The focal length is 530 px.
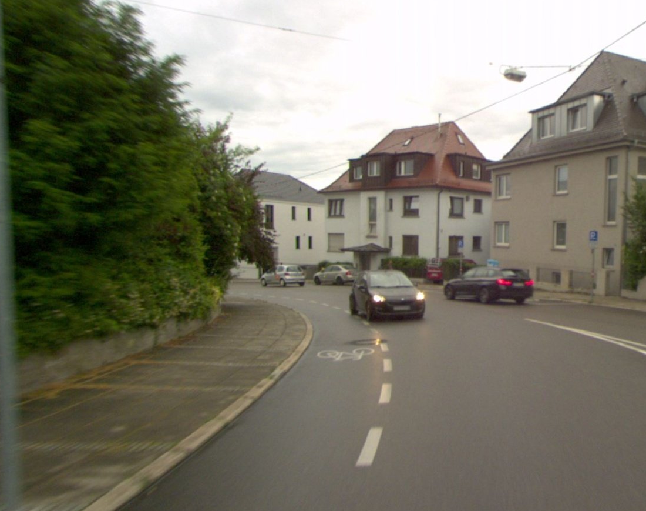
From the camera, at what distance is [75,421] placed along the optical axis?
659 centimetres

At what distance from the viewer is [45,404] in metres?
7.34

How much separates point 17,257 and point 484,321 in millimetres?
10747

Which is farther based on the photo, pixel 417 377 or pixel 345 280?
pixel 345 280

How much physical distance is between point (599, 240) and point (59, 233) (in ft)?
76.5

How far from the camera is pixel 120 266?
11.8m

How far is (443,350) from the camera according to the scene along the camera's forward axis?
10319mm

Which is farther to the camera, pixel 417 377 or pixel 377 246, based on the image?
pixel 377 246

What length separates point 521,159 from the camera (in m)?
29.6

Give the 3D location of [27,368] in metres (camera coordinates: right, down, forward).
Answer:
(-3.12, 1.30, 7.40)

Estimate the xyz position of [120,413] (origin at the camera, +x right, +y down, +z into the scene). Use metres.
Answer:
(-2.07, 1.76, 6.89)

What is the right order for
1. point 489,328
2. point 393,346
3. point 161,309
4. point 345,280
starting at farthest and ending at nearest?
point 345,280, point 489,328, point 393,346, point 161,309

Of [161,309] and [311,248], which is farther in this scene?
[311,248]

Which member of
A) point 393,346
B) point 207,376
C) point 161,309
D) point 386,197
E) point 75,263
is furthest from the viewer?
point 386,197

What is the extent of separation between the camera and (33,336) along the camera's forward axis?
24.4ft

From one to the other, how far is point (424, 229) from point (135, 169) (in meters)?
34.9

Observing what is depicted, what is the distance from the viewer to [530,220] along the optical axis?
29.6 meters

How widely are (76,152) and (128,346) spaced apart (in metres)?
4.05

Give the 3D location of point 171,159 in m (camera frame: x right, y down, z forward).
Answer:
(-1.82, -1.26, 8.17)

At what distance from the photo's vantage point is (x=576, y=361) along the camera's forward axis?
8227 mm

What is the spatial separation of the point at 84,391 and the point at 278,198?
48.0 m

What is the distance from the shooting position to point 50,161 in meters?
6.35

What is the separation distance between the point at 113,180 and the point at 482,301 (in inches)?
691
